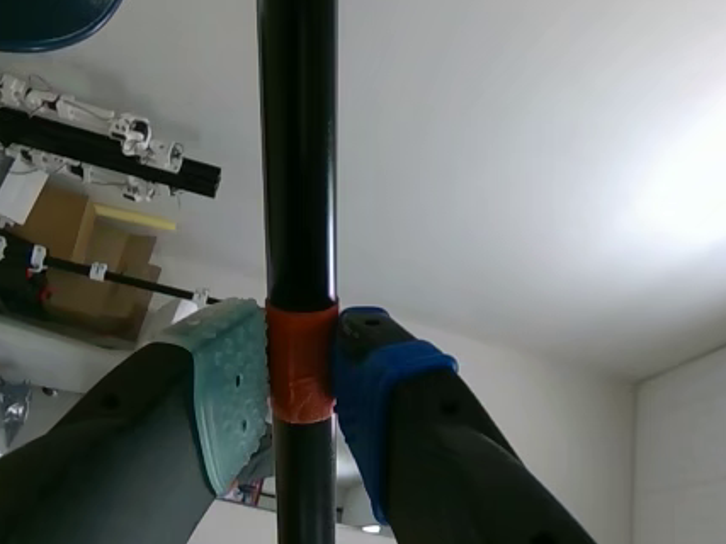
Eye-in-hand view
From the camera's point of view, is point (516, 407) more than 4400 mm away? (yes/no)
No.

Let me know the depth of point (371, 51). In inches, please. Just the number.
57.2

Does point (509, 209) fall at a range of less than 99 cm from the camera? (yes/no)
No.

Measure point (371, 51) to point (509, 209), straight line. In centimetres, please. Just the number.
64.4

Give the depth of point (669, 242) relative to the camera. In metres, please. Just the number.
1.856

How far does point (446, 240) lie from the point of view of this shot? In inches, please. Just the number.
81.7

